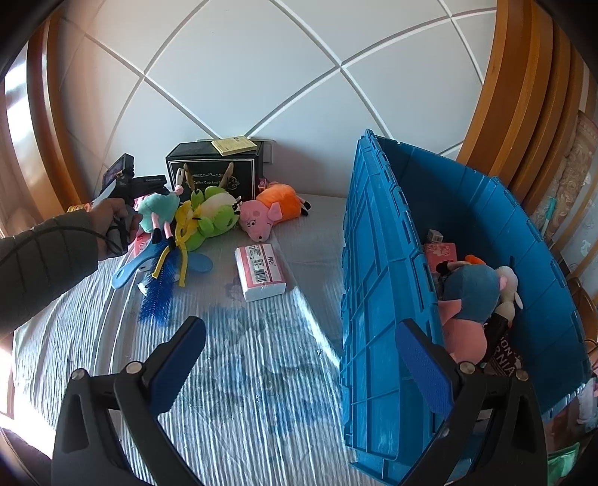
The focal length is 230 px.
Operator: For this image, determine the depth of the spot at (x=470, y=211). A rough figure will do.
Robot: Roughly 51 cm
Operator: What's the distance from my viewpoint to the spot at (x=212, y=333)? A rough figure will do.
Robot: Roughly 43 cm
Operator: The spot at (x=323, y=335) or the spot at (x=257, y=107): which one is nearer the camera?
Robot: The spot at (x=323, y=335)
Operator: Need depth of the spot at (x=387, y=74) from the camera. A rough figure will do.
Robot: Roughly 47 cm
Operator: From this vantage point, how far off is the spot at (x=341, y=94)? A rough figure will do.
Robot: Roughly 53 cm
